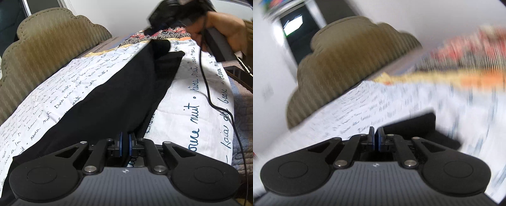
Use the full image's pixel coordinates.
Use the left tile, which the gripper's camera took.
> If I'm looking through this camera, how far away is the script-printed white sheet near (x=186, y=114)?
14.7cm
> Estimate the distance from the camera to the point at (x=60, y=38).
102.8cm
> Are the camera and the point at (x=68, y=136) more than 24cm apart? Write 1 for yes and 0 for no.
0
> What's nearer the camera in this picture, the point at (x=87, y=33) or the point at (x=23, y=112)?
The point at (x=23, y=112)
